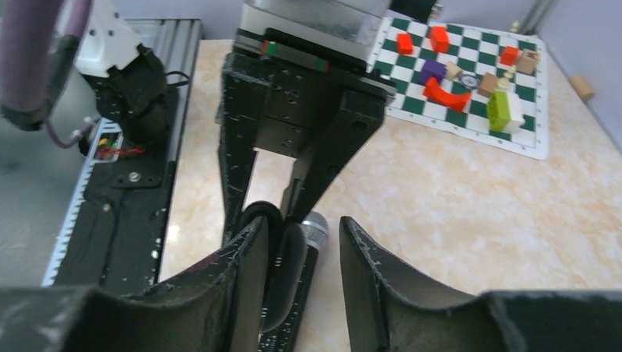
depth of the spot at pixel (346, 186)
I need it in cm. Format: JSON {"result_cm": 49.0}
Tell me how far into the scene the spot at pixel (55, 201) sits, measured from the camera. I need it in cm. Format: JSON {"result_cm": 45.6}
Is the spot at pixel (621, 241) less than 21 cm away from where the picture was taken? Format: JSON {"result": false}
